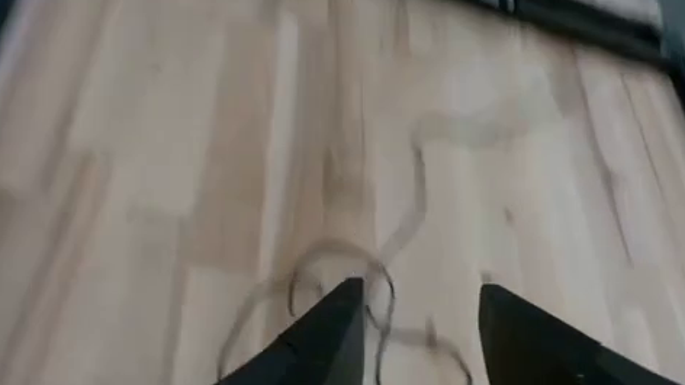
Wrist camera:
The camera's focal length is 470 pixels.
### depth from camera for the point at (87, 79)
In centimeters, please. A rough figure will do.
Approximately 35 cm.

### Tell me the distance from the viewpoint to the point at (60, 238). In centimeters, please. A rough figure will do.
Maybe 29 cm.

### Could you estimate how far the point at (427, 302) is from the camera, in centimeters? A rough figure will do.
About 35 cm.

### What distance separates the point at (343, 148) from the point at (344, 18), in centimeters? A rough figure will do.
Looks like 15 cm.

